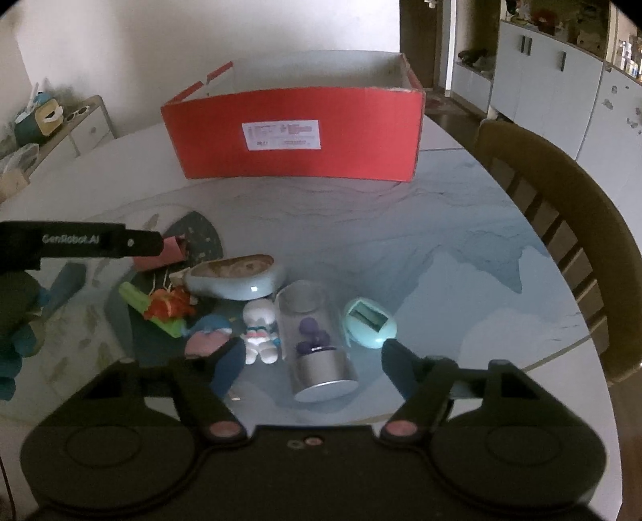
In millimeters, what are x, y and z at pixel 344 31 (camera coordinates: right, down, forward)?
(110, -925, 860)

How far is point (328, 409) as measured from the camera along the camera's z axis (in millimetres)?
165

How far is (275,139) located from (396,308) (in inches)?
7.87

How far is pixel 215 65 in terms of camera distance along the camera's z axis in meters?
0.892

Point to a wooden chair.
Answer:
[562, 225]

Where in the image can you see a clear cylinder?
(317, 349)

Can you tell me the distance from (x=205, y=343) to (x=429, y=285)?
0.162 meters

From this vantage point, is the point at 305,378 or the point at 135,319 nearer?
the point at 305,378

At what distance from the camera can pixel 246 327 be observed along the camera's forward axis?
0.195 m

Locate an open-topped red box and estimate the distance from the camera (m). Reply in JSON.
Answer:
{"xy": [297, 136], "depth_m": 0.271}

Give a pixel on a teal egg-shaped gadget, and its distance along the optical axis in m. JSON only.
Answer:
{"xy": [371, 323], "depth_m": 0.179}

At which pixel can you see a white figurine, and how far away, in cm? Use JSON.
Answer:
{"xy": [261, 333], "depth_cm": 18.1}

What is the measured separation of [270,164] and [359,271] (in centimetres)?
16.2

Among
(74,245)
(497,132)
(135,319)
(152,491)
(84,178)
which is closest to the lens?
(152,491)

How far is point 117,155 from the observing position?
443 mm

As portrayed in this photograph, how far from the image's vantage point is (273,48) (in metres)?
0.886

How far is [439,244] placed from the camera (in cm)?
23.8

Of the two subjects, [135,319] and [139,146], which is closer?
[135,319]

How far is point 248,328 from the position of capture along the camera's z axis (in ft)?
0.613

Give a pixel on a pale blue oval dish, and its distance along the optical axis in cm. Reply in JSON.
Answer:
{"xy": [237, 277], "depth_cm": 20.0}

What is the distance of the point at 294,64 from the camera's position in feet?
1.222

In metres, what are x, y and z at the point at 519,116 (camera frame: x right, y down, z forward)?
(1.466, -1.129, 1.556)

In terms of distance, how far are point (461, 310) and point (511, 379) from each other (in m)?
0.128
